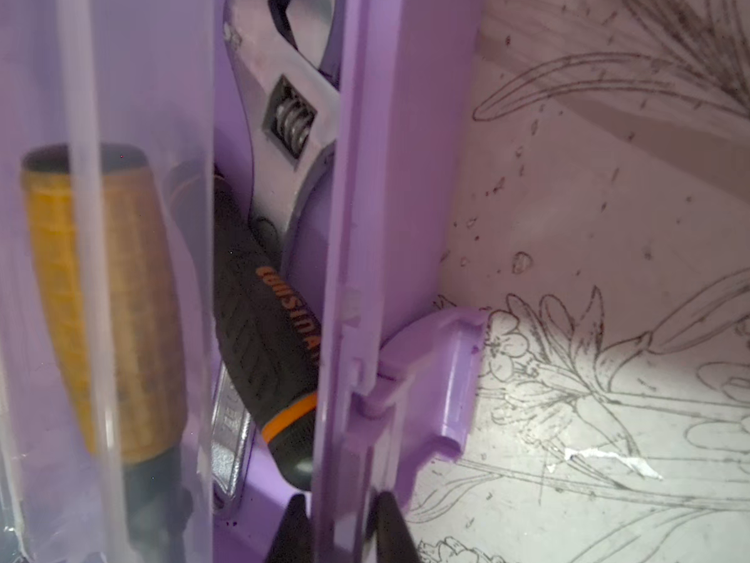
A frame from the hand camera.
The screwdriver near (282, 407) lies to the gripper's left.
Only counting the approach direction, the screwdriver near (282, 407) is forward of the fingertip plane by 4 cm.
